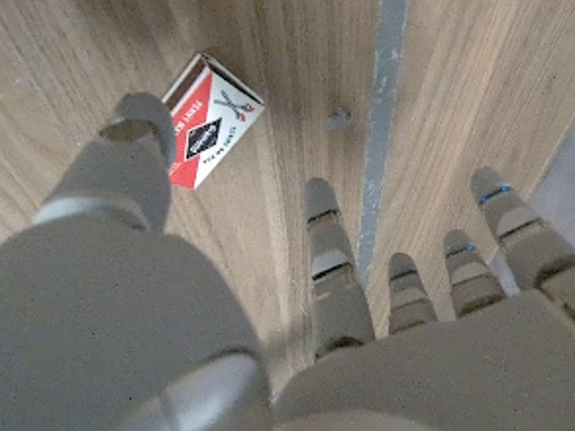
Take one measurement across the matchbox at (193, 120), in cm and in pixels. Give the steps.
Physical size ≈ 3.5 cm
Edges: (165, 97), (229, 150)
Size in the image = √((229 − 165)² + (150 − 97)²) = 83 px
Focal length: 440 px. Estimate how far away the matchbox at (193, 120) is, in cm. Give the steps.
Depth = focal length × physical size / size in the image = 440 × 3.5 / 83 = 18.6 cm
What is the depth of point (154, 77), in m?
0.18
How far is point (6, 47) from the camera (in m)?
0.14
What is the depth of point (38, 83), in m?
0.16
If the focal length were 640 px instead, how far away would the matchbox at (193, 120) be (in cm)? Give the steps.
Depth = focal length × physical size / size in the image = 640 × 3.5 / 83 = 27.0 cm
